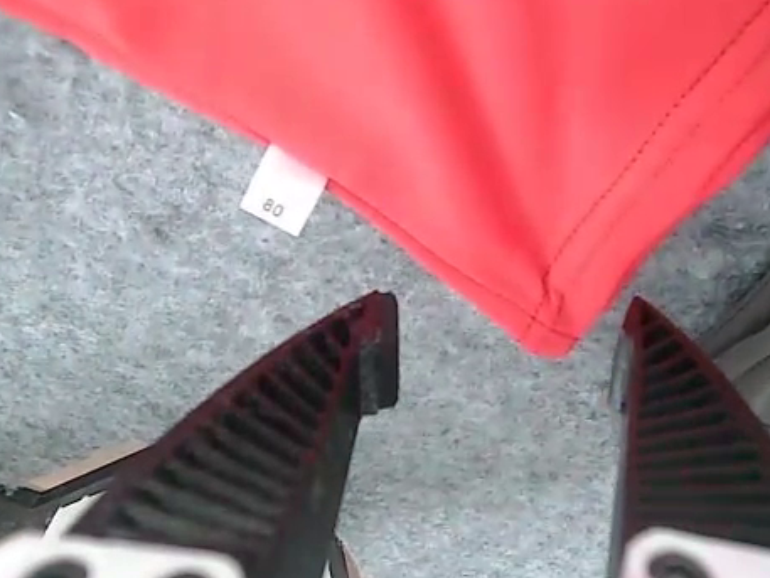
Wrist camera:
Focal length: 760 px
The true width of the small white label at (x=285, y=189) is 0.7 inches.
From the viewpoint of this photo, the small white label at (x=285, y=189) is 7.7 inches away.
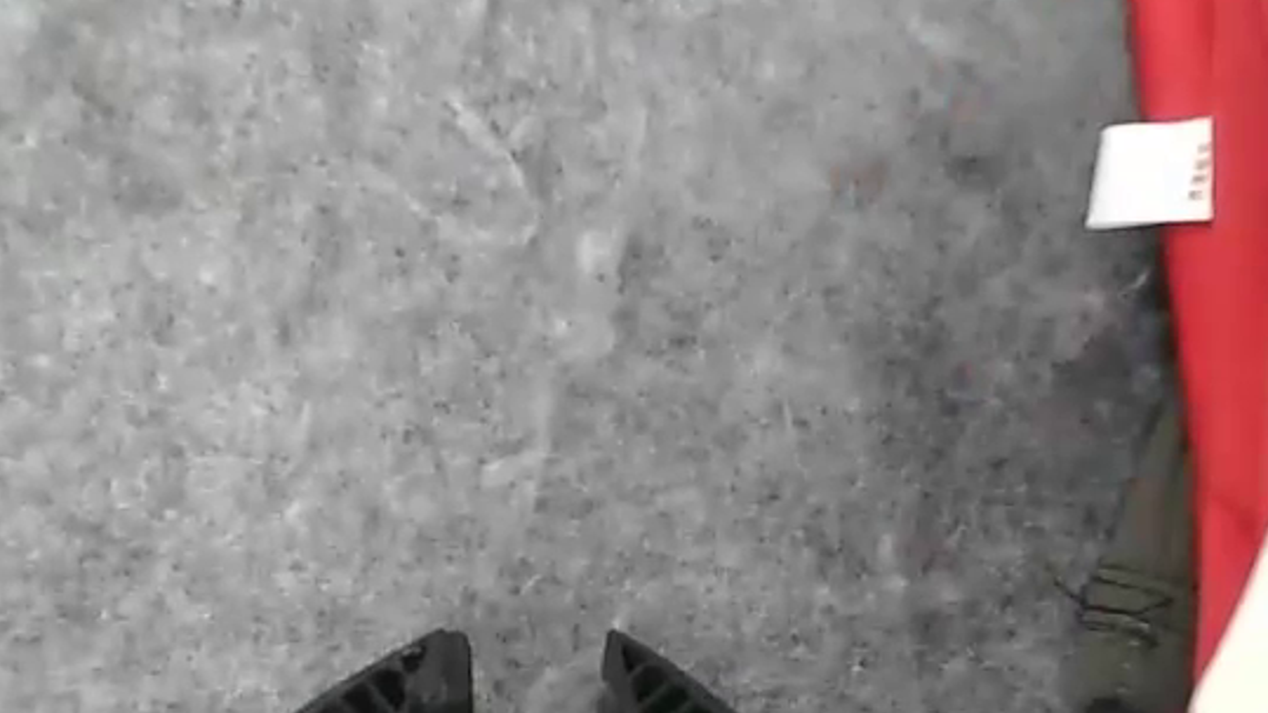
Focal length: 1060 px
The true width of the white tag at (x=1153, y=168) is 0.6 inches.
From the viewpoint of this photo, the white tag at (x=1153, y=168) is 5.4 inches away.
